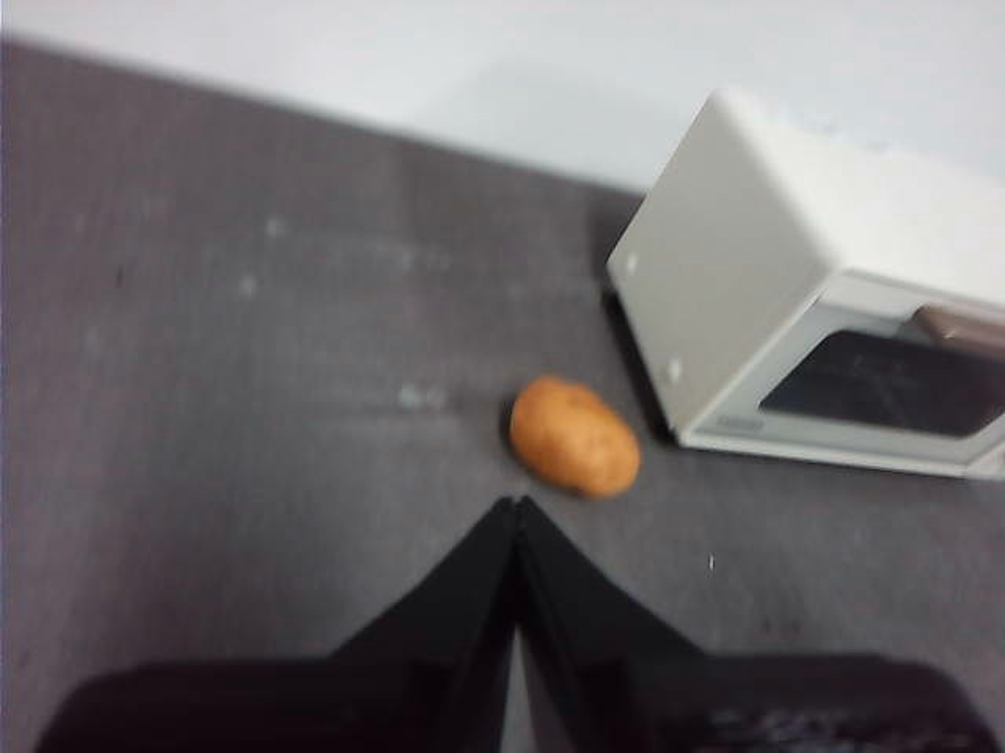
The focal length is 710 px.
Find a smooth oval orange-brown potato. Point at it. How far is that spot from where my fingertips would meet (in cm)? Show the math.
Where the fingertips would meet: pixel (519, 549), depth ≈ 12.3 cm
Smooth oval orange-brown potato: pixel (577, 438), depth ≈ 45.3 cm
Ahead = object depth - fingertip depth = 45.3 - 12.3 = 33.0 cm
Right of the fingertips ≈ 3.9 cm
Down from the fingertips ≈ 0.9 cm
Distance = √(ahead² + right² + down²) = √(33.0² + 3.9² + 0.9²) = 33.2 cm
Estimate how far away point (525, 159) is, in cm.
75.9
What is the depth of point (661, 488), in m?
0.52
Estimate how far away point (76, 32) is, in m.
0.58
